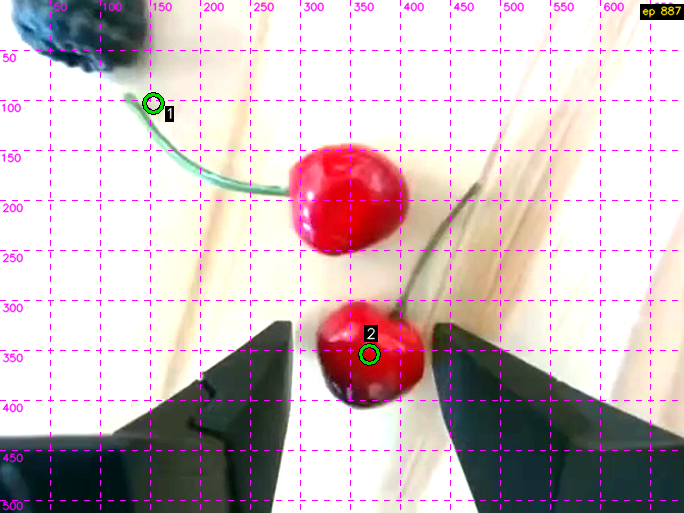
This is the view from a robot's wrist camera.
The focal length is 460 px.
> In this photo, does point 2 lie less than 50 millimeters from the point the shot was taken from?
no
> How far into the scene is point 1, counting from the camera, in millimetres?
104 millimeters
